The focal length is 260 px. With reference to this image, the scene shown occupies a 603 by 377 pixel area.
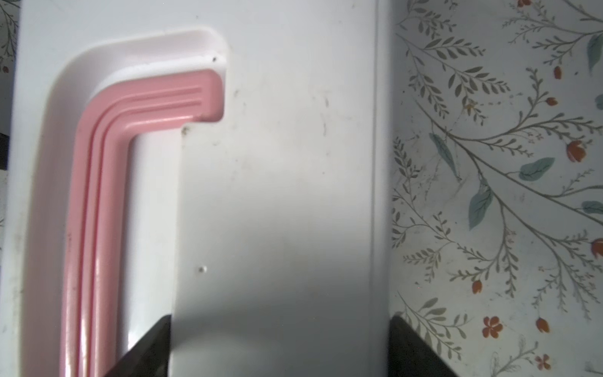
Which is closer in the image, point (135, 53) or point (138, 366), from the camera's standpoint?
point (138, 366)

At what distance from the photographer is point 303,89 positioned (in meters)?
0.083

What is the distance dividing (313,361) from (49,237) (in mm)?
100

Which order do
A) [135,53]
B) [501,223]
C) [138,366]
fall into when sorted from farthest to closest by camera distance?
[501,223], [135,53], [138,366]

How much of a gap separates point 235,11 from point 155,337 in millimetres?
101

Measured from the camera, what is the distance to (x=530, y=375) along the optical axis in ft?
0.707

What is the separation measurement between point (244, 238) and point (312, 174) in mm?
29

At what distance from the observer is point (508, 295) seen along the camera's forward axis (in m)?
0.218

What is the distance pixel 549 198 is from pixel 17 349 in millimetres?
331

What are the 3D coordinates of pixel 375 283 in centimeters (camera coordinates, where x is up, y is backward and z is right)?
(-2.7, -7.9, 2.2)

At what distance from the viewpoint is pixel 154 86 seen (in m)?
0.087

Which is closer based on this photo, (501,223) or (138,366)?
(138,366)

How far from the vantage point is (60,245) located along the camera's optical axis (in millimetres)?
88

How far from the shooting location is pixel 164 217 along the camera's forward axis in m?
0.092

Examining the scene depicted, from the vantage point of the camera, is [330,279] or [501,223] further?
[501,223]

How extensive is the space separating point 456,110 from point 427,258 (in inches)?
4.63

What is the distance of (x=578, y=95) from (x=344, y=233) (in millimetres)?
272

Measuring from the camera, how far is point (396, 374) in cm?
8.4

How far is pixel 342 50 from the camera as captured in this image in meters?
0.084

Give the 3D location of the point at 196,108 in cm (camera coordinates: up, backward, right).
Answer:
(2.6, -8.6, -3.7)

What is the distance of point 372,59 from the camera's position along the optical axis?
0.085m

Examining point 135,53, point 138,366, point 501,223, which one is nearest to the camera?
point 138,366

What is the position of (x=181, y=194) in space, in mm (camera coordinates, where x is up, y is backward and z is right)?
(-2, -82, -40)
